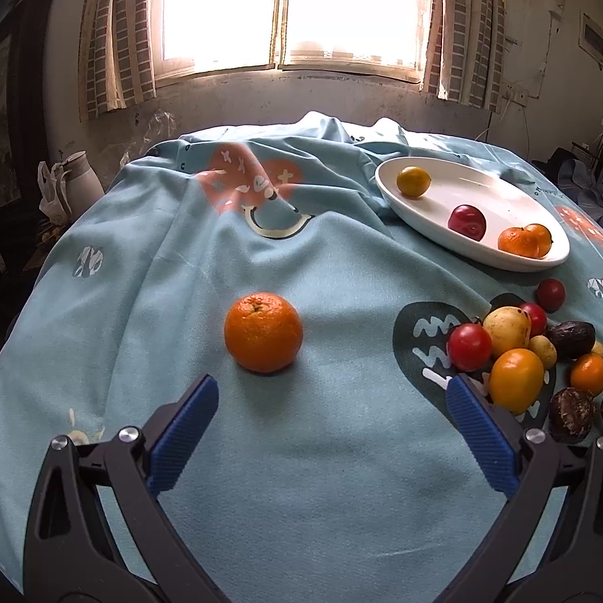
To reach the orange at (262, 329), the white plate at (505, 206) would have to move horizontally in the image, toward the left.
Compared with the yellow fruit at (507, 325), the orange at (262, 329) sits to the left in the photo.
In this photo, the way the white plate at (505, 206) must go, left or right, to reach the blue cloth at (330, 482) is left.
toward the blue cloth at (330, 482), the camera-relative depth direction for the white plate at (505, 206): closer
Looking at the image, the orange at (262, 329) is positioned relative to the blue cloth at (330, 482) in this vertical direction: up.
